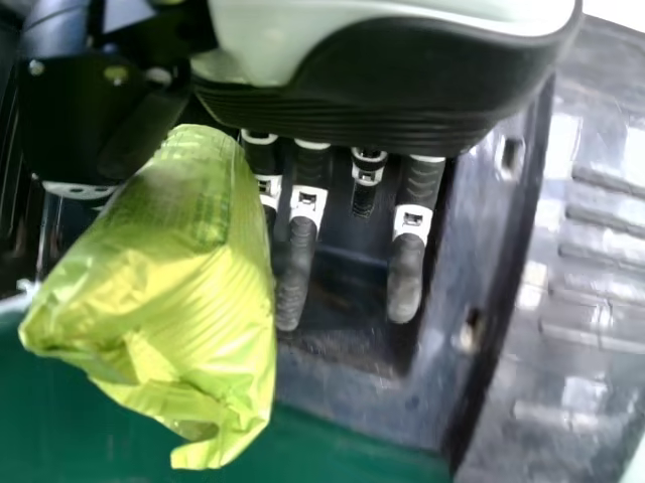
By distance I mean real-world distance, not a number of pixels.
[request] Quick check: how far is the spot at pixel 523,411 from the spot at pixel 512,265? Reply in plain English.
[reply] It comes to 71 millimeters.
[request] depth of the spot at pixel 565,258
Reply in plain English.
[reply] Its depth is about 144 millimeters.
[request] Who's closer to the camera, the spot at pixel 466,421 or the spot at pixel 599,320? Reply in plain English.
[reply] The spot at pixel 599,320, it seems.
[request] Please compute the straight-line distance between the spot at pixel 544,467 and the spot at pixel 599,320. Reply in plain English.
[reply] About 81 millimeters, straight-line.
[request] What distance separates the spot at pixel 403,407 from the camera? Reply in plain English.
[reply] The camera is 189 millimeters from the spot at pixel 403,407.
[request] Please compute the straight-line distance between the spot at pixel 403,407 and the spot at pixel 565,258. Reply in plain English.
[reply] About 119 millimeters, straight-line.
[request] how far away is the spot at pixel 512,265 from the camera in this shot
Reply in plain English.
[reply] It's about 160 millimeters away.
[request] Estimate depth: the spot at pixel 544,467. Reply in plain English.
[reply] It's about 140 millimeters away.
